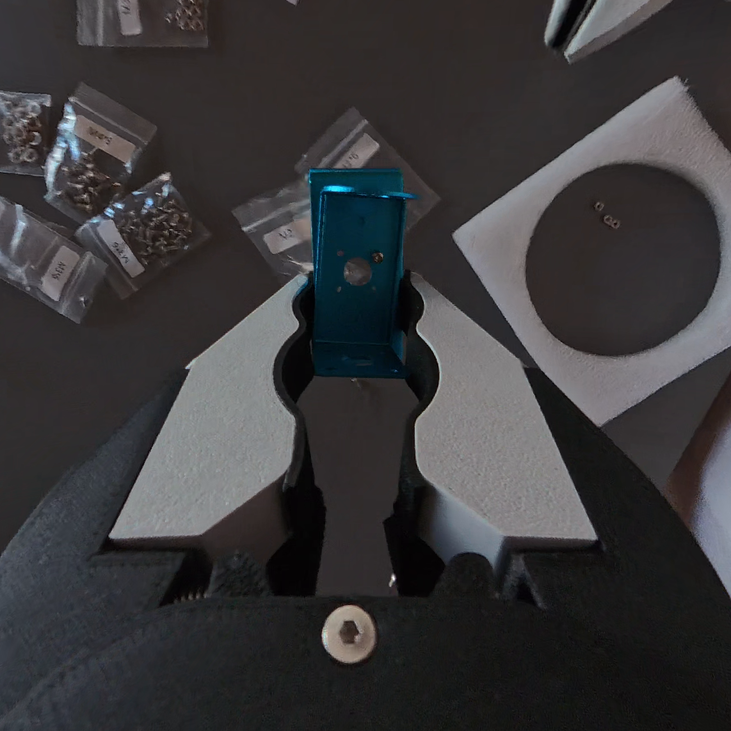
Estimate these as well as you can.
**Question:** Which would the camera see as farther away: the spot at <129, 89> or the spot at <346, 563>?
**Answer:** The spot at <346, 563>.

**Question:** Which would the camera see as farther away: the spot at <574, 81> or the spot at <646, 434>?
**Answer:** The spot at <646, 434>.

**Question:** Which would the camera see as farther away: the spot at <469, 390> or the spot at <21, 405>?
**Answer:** The spot at <21, 405>.

